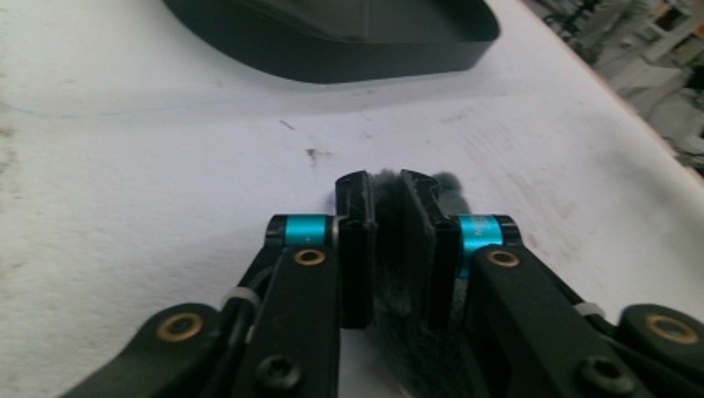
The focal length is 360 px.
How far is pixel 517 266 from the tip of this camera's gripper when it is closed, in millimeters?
49

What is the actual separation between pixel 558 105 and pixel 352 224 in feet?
1.225

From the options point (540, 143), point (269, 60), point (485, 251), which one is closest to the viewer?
point (485, 251)

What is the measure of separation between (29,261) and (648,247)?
378 millimetres

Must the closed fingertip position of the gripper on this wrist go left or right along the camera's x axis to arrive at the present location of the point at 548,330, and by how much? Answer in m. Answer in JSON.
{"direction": "right", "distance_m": 0.020}

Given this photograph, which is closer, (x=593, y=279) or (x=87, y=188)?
(x=87, y=188)

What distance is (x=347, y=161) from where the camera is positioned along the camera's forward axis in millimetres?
187

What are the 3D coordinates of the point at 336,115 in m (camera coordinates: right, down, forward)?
(-0.009, -0.047, 0.204)

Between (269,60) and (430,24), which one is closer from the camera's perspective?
(269,60)

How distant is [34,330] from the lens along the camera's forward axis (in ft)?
0.321

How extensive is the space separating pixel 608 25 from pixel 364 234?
11.259 ft

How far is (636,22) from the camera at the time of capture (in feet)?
9.268

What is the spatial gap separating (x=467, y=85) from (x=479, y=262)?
0.263 metres

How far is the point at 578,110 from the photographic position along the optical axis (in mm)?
392

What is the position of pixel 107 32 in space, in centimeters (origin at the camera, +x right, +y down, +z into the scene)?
(-11.4, -7.7, 16.6)

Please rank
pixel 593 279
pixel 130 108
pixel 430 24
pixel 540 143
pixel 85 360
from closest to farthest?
pixel 85 360 → pixel 130 108 → pixel 593 279 → pixel 540 143 → pixel 430 24

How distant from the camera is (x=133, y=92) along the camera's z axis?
0.154 metres

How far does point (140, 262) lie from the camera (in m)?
0.119

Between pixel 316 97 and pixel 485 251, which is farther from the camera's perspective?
pixel 316 97

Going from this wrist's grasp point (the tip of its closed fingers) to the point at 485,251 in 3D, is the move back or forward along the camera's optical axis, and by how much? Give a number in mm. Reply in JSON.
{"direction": "back", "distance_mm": 38}

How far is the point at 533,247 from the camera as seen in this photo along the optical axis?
0.715 ft

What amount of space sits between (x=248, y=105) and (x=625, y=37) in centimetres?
377.9

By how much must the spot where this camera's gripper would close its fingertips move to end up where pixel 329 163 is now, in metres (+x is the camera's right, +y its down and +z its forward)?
(-0.021, -0.025, 0.068)

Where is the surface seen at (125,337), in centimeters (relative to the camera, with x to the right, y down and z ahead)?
(-6.7, 4.1, 10.6)

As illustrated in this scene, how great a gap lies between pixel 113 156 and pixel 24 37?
0.221ft

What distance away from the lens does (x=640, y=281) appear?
0.252 meters

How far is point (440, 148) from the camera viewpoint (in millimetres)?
232
